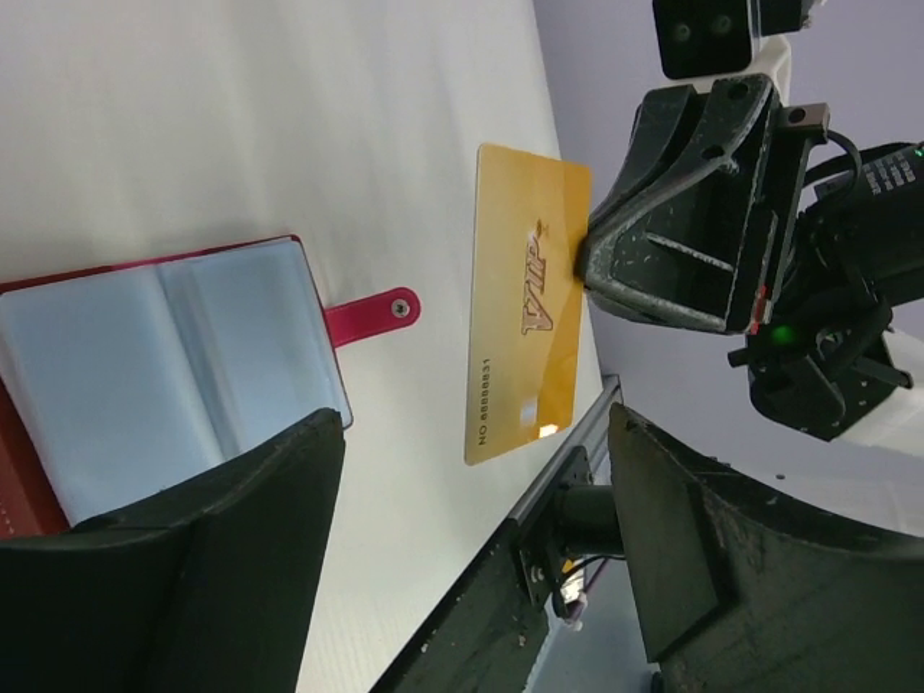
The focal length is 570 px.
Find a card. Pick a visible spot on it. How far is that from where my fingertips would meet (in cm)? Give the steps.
Where the fingertips would meet: pixel (472, 420), depth ≈ 14.9 cm
Card: pixel (534, 198), depth ≈ 15.8 cm
Ahead = object depth - fingertip depth = 15.8 - 14.9 = 0.9 cm
Right of the fingertips ≈ 1.7 cm
Down from the fingertips ≈ -6.1 cm
Straight-line distance = √(ahead² + right² + down²) = √(0.9² + 1.7² + (-6.1)²) = 6.4 cm
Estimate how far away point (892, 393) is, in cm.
30.4
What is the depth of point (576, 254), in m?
0.177
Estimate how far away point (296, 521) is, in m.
0.111
